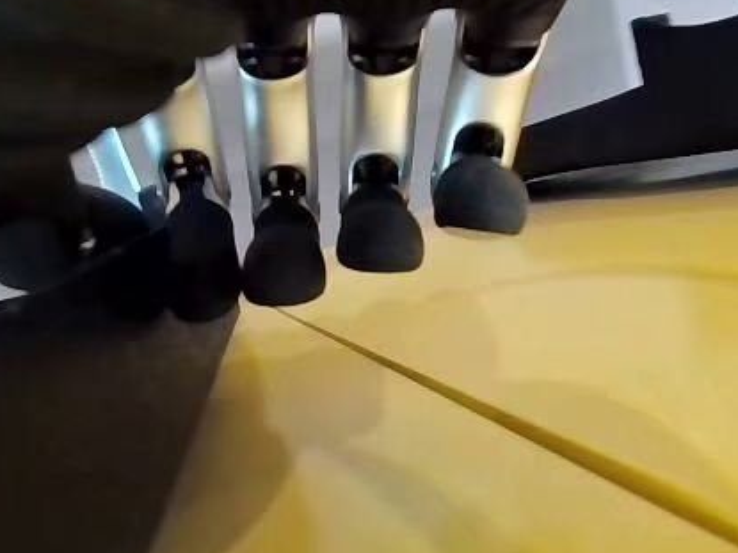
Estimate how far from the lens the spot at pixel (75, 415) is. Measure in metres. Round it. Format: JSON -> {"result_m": 0.09}
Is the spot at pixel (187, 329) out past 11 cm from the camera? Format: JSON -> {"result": true}
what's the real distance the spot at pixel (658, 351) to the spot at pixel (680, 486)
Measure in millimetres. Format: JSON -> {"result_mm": 38}
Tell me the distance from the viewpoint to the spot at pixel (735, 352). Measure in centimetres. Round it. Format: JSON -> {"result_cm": 13}
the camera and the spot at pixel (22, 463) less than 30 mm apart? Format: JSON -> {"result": false}
